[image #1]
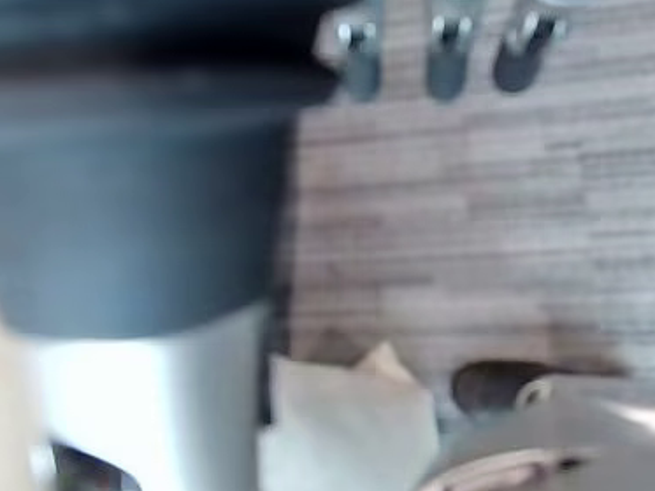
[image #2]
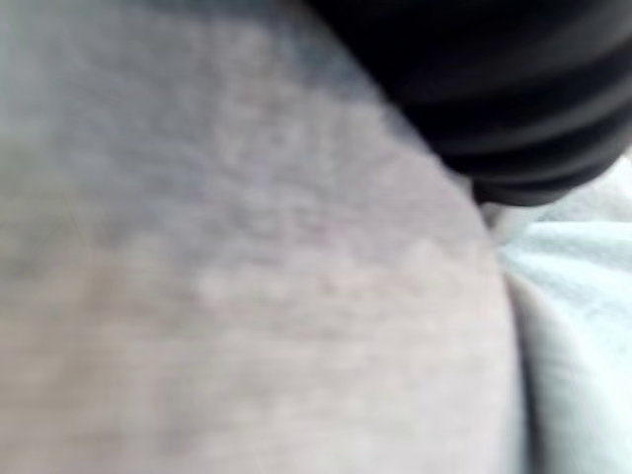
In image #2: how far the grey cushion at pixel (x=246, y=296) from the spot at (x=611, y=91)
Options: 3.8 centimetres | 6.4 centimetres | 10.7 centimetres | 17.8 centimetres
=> 10.7 centimetres
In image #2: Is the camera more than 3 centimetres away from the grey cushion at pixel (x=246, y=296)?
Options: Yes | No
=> Yes
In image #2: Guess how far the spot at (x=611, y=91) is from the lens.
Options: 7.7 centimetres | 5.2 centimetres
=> 7.7 centimetres
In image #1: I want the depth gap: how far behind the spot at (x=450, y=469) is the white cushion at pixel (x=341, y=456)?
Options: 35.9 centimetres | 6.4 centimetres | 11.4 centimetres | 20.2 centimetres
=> 20.2 centimetres
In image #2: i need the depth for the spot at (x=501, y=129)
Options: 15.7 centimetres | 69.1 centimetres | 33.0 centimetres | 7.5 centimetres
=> 7.5 centimetres
